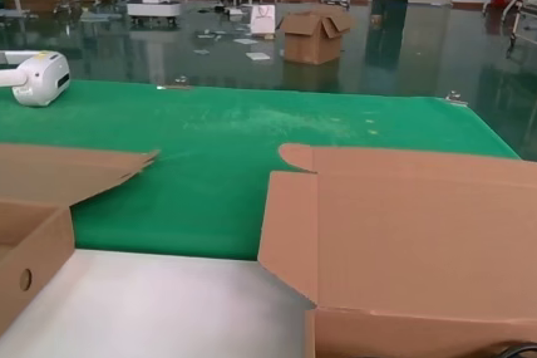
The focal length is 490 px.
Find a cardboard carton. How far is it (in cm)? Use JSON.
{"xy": [315, 32], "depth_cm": 346.8}
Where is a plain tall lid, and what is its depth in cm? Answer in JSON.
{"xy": [399, 233], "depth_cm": 40.8}
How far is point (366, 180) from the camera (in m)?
0.469
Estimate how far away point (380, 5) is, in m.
5.880
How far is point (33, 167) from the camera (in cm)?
60.6
